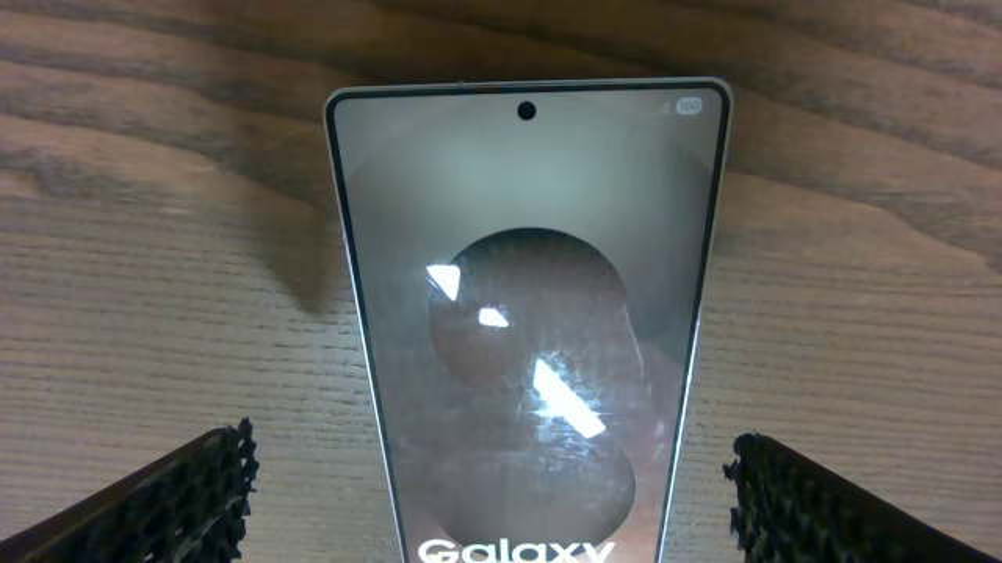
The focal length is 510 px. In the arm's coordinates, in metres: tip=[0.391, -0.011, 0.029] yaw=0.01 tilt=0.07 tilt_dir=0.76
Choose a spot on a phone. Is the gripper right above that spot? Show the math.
Phone: pixel (526, 188)
Where the gripper would land: (495, 368)
Error right in the picture ≈ 0.006 m
Error up in the picture ≈ 0.045 m
Picture right, in the arm's axes = (cos(yaw), sin(yaw)) = (cos(0.01), sin(0.01)) = (1.000, 0.010)
Picture up, in the arm's axes = (-sin(yaw), cos(yaw)) = (-0.010, 1.000)
Move = error right * picture right + error up * picture up = 0.006 * (1.000, 0.010) + 0.045 * (-0.010, 1.000) = (0.006, 0.045) m
Goal = tip + move = (0.391, -0.011) + (0.006, 0.045) = (0.397, 0.034) m
Distance to move = sqrt(0.006^2 + 0.045^2) = 0.045 m
Lined up (within 0.02 m)? 0.045 >= 0.02, so no
